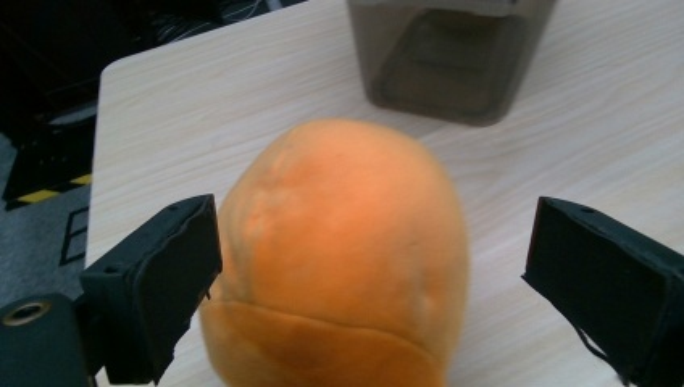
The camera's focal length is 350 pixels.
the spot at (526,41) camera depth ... 8.9 inches
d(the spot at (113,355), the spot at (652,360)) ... 3.8 inches
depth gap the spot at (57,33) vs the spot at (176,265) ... 48.4 inches
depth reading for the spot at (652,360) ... 2.5 inches
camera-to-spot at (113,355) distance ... 2.5 inches
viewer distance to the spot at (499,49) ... 9.1 inches
